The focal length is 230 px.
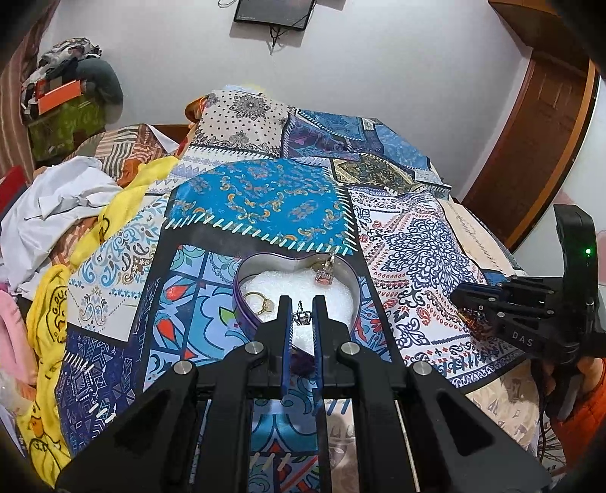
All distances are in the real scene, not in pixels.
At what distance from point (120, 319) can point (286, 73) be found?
1.46 metres

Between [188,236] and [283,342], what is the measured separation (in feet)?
0.56

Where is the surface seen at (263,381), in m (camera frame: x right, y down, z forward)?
(-0.013, 0.045, 0.066)

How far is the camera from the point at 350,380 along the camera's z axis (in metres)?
0.07

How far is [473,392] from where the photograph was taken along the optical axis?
108mm

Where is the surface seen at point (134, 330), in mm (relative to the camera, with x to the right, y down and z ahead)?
(-142, 72, 147)

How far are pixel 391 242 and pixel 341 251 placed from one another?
0.07m

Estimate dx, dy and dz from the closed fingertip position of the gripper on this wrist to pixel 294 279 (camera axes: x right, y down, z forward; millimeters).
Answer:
(-8, -6, 63)

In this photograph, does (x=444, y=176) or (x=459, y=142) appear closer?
(x=459, y=142)

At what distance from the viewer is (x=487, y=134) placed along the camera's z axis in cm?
149.0

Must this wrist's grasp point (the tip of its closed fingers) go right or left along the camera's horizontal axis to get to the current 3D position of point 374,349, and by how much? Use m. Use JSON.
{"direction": "right", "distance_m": 0.057}

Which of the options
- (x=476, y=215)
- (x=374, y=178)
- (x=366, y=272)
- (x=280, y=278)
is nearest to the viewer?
(x=280, y=278)

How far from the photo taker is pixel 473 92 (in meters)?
1.20

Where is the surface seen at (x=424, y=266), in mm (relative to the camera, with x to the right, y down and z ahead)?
(123, 22, 214)

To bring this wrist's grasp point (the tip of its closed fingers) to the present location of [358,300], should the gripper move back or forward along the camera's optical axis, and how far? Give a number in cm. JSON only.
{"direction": "forward", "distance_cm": 4.6}

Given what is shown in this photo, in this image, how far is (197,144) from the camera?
476 millimetres

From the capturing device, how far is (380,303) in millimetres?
208

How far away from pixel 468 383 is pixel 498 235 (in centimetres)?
199.4

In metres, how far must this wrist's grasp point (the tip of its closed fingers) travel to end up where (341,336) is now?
0.04

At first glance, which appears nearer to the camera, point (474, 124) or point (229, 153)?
point (229, 153)

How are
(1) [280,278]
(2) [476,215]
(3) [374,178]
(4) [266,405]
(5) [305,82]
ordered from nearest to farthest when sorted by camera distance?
1. (4) [266,405]
2. (1) [280,278]
3. (3) [374,178]
4. (5) [305,82]
5. (2) [476,215]

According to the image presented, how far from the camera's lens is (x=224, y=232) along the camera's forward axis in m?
0.22

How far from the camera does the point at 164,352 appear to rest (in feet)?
0.44

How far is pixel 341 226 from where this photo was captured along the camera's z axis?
11.19 inches

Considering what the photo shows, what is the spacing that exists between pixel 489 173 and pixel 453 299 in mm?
2223

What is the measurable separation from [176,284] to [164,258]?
3.8 cm
